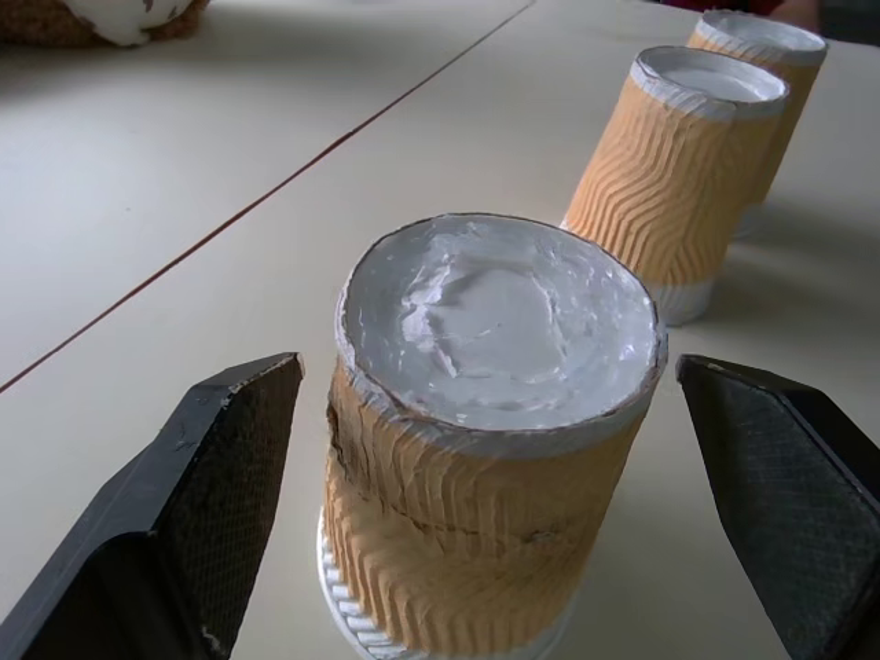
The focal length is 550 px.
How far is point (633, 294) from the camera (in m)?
0.095
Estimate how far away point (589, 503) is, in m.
0.090
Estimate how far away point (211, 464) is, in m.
0.065
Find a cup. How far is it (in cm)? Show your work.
Location: (662, 195)
Opposite edges: (596, 150), (743, 207)
Apparent size = sqrt((743 - 596)**2 + (207 - 150)**2) = 158 px
Actual size ~ 5.7 cm
Depth = focal length * actual size / apparent size = 550 * 5.7 / 158 = 19.8 cm
